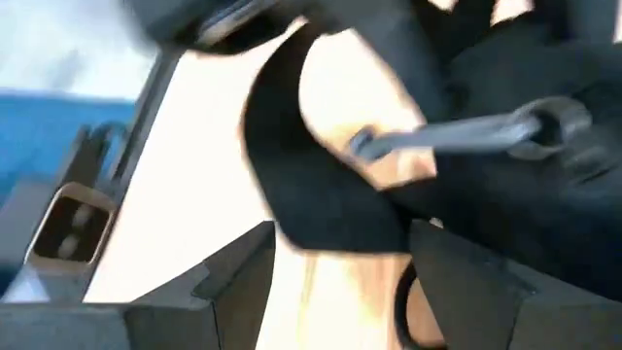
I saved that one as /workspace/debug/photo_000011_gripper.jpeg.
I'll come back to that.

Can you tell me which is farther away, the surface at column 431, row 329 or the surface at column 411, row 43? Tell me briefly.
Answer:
It would be the surface at column 431, row 329.
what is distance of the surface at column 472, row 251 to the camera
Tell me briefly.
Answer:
The depth is 7.8 centimetres.
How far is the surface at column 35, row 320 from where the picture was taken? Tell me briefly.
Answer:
3.4 centimetres.
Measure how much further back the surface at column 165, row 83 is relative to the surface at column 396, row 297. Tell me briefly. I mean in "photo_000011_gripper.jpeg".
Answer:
Approximately 6.5 centimetres.
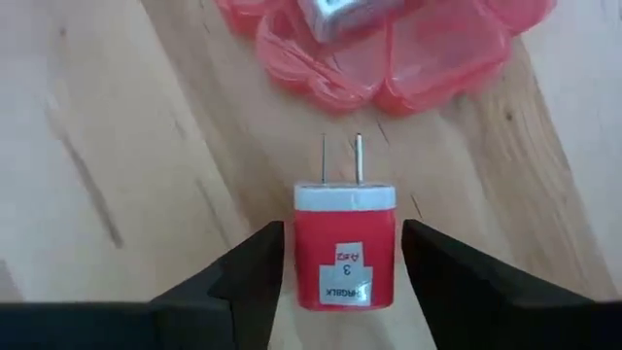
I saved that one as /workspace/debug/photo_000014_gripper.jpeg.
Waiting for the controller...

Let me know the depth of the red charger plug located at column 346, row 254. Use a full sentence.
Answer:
The camera is 9.4 centimetres from the red charger plug located at column 346, row 254.
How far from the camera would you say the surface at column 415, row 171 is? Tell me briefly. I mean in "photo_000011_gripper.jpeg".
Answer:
Its depth is about 22.1 centimetres.
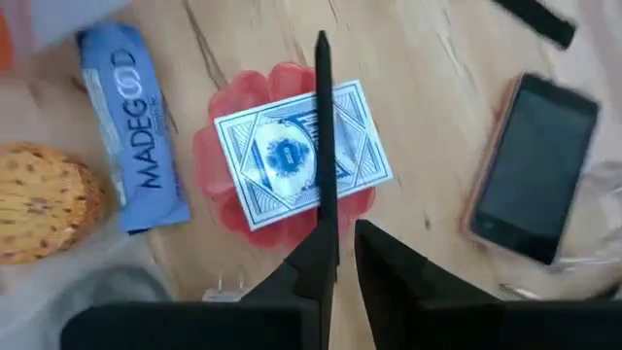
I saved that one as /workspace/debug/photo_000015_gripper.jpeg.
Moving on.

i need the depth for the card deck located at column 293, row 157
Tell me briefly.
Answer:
It's roughly 18.1 centimetres from the lens.
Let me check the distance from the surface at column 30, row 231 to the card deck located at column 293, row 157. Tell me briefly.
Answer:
Close to 13.6 centimetres.
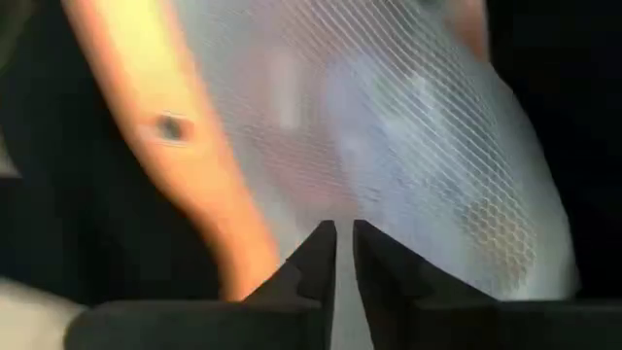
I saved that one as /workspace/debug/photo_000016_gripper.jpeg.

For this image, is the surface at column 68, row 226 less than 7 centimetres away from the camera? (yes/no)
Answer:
no
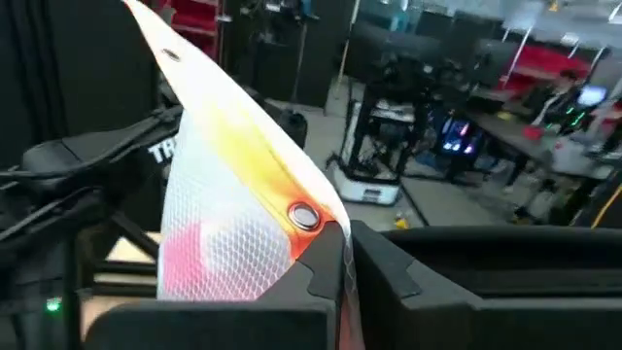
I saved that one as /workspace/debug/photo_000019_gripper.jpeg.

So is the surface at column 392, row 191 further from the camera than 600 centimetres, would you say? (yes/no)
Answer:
no
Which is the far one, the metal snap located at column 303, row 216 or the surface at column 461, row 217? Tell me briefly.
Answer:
The farther one is the surface at column 461, row 217.
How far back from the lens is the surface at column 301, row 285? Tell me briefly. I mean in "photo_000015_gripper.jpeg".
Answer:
Looks like 6.2 centimetres.
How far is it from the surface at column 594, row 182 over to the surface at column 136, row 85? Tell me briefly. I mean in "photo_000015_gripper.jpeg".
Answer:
The distance is about 35.7 centimetres.
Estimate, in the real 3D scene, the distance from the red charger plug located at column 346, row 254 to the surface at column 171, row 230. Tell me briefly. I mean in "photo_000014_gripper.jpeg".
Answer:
Looks like 7.3 centimetres.
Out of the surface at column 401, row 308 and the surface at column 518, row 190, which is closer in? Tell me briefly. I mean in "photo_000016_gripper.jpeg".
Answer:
The surface at column 401, row 308 is nearer the lens.
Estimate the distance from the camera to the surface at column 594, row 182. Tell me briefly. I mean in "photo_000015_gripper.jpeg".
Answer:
Close to 25.9 centimetres.
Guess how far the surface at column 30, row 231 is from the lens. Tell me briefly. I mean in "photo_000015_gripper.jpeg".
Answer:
Around 15.3 centimetres.
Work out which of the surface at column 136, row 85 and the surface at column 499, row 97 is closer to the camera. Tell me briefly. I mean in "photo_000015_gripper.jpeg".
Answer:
The nearer one is the surface at column 136, row 85.
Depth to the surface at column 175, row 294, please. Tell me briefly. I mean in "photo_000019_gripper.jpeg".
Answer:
I'd say 12.9 centimetres.
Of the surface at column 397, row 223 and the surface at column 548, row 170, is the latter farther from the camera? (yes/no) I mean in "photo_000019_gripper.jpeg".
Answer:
no
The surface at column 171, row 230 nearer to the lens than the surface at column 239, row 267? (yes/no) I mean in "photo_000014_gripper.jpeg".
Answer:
no
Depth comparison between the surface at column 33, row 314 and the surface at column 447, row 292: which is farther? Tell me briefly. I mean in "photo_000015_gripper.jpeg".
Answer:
Looks like the surface at column 33, row 314.
